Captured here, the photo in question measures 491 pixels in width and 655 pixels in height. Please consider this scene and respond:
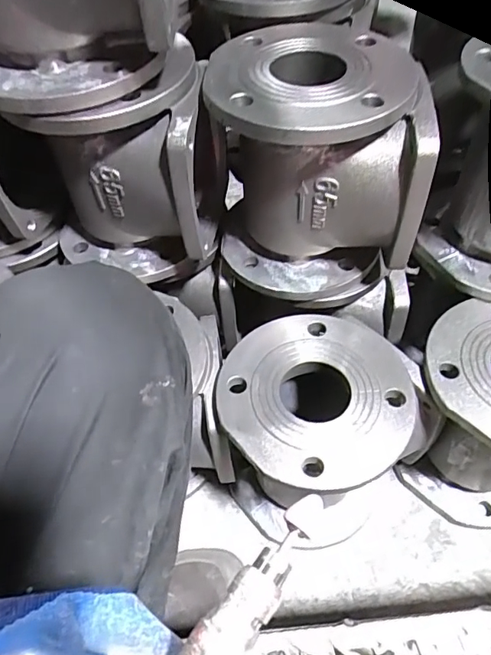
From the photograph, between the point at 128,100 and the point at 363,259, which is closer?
the point at 128,100

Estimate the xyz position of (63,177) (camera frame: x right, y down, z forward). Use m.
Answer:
(-0.180, -0.149, 0.500)

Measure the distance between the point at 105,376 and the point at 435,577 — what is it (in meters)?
0.486

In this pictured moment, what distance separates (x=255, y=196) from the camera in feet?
1.771

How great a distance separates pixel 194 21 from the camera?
1.699 ft

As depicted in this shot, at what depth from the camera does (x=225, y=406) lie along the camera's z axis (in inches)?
18.03

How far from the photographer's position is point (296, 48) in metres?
0.431

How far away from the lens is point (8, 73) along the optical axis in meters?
0.407

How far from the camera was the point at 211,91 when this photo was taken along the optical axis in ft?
1.334

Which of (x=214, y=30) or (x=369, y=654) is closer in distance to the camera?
(x=369, y=654)

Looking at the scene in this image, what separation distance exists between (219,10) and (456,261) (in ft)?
1.115

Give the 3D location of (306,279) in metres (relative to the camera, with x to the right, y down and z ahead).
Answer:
(0.063, -0.050, 0.524)

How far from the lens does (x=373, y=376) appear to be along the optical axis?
0.472 meters

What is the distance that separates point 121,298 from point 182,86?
0.865 feet

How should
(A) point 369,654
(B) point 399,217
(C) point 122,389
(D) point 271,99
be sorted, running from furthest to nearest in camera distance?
(B) point 399,217
(D) point 271,99
(A) point 369,654
(C) point 122,389

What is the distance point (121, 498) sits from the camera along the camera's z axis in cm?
23.7

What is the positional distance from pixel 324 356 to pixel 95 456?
0.958 ft

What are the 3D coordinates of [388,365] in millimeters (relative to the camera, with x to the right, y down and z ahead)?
(135, 36, 477)

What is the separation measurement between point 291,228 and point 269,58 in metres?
0.147

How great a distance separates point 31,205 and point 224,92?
273mm

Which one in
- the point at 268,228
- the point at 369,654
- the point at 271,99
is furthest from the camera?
the point at 268,228

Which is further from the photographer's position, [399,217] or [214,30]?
[214,30]

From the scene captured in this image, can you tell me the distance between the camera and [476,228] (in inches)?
19.79
